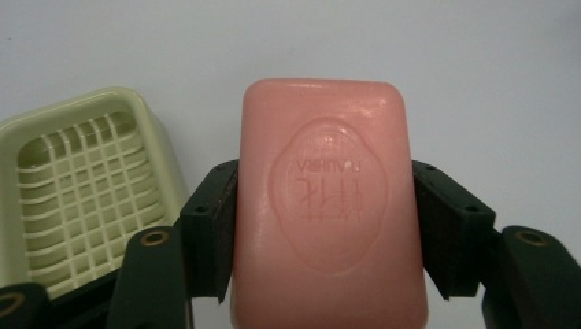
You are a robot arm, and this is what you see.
The range from the camera to the spot at (367, 167) is 8.2 cm.
The distance separating the spot at (87, 104) and the soap dish seen at (82, 185) is roughly 4.6 cm.
Of the spot at (266, 44) and the spot at (125, 104), the lower depth value goes to the spot at (125, 104).
The real-world distance between the spot at (432, 295) and the spot at (125, 104) is approximately 20.6 cm.
Of the spot at (337, 14) and the soap dish seen at (82, 185), the camera is closer to the soap dish seen at (82, 185).
The photo places the spot at (87, 104) at a depth of 17.0 cm.
The Euclidean distance from the spot at (266, 44) to the spot at (352, 152) measures 18.1 cm.
